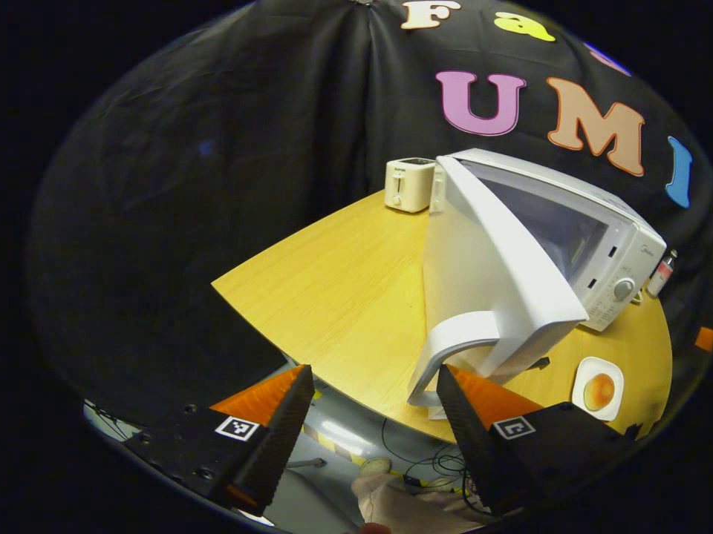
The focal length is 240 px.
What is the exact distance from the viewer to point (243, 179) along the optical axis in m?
0.560

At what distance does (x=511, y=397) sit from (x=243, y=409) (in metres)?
0.131

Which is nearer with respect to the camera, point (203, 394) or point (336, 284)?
point (336, 284)

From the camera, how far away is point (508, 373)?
10.7 centimetres

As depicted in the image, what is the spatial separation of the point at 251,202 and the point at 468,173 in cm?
58.0

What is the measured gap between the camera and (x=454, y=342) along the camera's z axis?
112 mm

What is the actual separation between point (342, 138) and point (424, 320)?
31.03 inches

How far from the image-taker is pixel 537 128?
43.1 cm

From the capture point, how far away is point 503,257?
4.29 inches

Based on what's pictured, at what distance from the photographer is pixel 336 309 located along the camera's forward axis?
1.259 ft

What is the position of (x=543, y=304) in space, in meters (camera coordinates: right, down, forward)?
(0.078, 0.018, 0.076)

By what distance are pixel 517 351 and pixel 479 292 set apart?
0.062 metres

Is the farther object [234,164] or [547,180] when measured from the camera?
[234,164]

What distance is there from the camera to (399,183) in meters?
0.618

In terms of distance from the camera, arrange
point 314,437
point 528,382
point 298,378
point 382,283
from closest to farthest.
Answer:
point 298,378 → point 528,382 → point 382,283 → point 314,437

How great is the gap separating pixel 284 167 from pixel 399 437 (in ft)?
3.843

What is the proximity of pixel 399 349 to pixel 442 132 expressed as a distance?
32.16 inches

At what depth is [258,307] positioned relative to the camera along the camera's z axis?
0.391m

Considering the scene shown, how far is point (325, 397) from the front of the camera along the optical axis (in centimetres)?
86.5

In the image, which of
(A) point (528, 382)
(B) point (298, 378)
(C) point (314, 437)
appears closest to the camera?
(B) point (298, 378)

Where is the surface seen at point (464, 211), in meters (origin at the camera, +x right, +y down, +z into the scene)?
(0.090, -0.054, 0.180)

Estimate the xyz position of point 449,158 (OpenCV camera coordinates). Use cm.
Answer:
(12.9, -17.7, 28.6)
